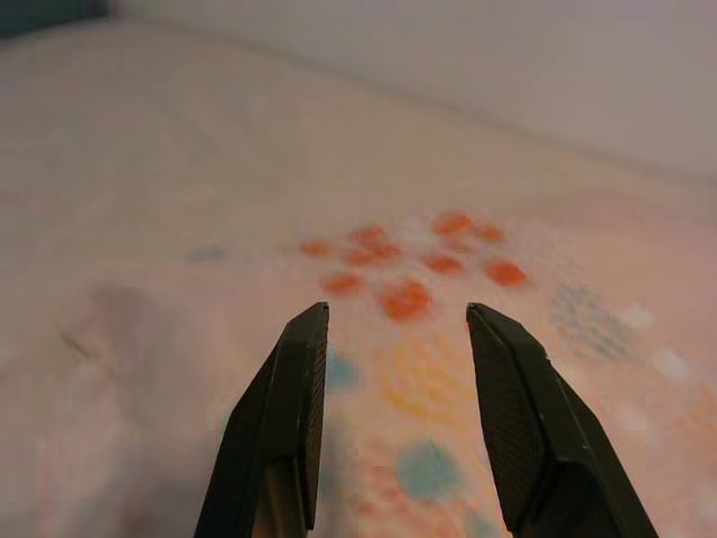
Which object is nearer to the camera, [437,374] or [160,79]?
[437,374]

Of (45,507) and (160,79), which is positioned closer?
(45,507)

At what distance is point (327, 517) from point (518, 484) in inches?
6.21

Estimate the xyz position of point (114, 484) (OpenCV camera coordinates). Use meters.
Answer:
(-0.164, 0.149, 0.306)

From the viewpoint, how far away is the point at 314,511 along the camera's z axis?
0.084 metres

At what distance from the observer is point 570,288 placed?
0.322 metres

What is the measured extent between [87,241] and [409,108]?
0.590 meters

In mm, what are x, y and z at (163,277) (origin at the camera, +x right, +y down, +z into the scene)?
(-147, 11, 344)

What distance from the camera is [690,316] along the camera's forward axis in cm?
31.9

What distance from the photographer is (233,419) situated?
0.249 ft

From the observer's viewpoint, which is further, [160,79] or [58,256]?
[160,79]

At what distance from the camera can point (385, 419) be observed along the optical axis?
0.242m

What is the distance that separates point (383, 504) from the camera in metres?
0.214

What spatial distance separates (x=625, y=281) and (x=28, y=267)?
527 millimetres

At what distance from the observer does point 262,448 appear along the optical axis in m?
0.069

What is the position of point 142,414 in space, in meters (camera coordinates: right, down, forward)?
(-0.134, 0.094, 0.283)

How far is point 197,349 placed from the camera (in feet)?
0.929

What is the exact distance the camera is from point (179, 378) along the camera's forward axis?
0.275m

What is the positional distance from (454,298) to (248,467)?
0.252 metres

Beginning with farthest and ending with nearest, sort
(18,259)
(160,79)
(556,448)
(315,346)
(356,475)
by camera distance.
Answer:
(160,79), (18,259), (356,475), (315,346), (556,448)

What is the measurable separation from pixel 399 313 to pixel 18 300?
0.351 metres

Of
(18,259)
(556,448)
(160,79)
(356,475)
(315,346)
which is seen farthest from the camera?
(160,79)

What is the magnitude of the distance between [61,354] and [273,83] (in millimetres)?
627
